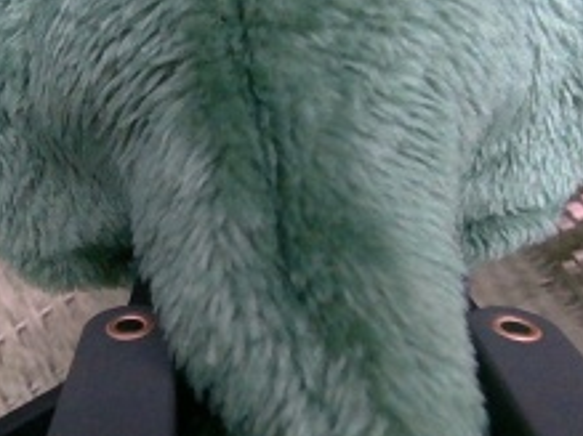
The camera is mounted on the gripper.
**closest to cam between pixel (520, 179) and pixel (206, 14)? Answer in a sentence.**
Of pixel (520, 179) and pixel (206, 14), the one in front from the camera's view is pixel (206, 14).

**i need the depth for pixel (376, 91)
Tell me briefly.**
The depth at pixel (376, 91) is 68 millimetres.

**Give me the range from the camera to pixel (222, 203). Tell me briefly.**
Pixel (222, 203) is at a depth of 67 millimetres.

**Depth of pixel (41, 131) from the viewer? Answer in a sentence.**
Seen from the camera, pixel (41, 131) lies at a depth of 75 millimetres.

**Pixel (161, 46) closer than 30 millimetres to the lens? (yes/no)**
no

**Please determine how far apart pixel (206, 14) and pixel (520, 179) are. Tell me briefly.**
Between pixel (206, 14) and pixel (520, 179), the distance is 53 millimetres.

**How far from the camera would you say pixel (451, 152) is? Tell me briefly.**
Pixel (451, 152) sits 73 millimetres from the camera.

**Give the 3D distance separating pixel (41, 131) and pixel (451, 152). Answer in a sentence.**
The actual distance between pixel (41, 131) and pixel (451, 152) is close to 53 millimetres.

